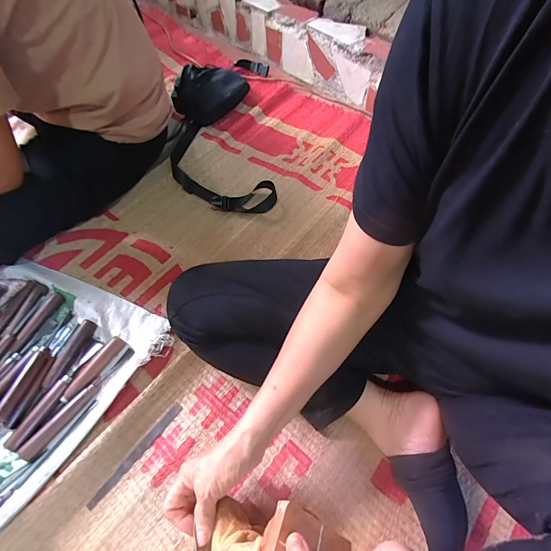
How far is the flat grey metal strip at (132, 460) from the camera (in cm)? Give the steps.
Edge pixels: (179, 404), (87, 508)
True span ≈ 19.9 cm
Span in the image = √((179 - 87)² + (508 - 404)²) = 139 px
Focal length ≈ 320 px
Distance from the camera = focal length × true span / span in the image = 320 × 19.9 / 139 = 45.8 cm
